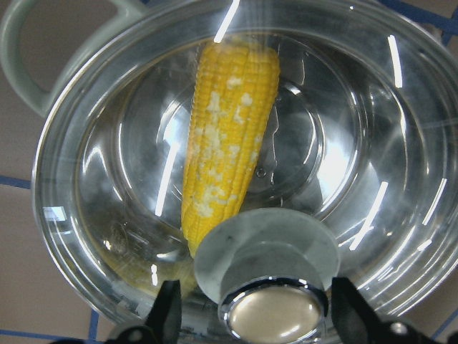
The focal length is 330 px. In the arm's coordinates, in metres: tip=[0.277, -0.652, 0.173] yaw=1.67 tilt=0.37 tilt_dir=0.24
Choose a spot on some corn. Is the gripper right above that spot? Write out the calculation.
Corn: at (237, 71)
Where the gripper would land: (255, 294)
Gap right in the picture ≈ -0.002 m
Gap up in the picture ≈ 0.093 m
Picture right, in the arm's axes = (cos(yaw), sin(yaw)) = (cos(1.67), sin(1.67)) = (-0.099, 0.995)
Picture up, in the arm's axes = (-sin(yaw), cos(yaw)) = (-0.995, -0.099)
Move = gap right * picture right + gap up * picture up = -0.002 * (-0.099, 0.995) + 0.093 * (-0.995, -0.099) = (-0.092, -0.011) m
Target = tip + move = (0.277, -0.652) + (-0.092, -0.011) = (0.185, -0.663) m
Distance to move = sqrt((-0.092)^2 + (-0.011)^2) = 0.093 m
Lined up (within 0.02 m)? 0.093 >= 0.02, so no
